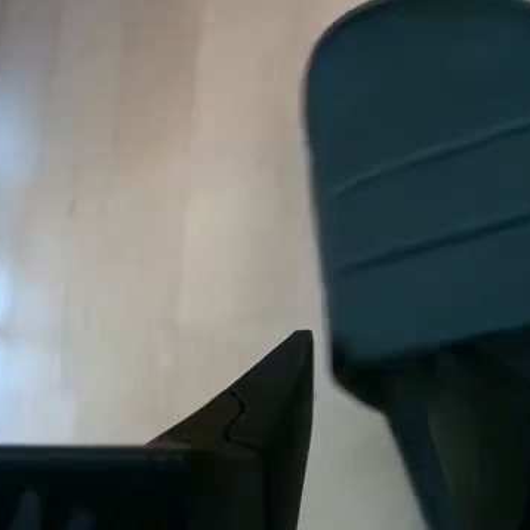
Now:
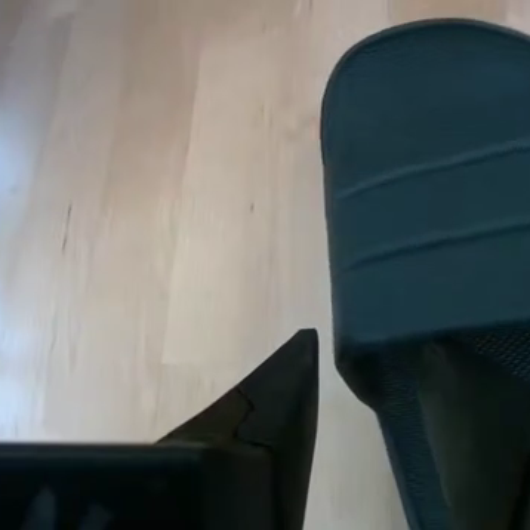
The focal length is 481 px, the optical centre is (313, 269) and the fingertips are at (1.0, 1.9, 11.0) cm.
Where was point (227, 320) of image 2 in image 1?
[242, 279]
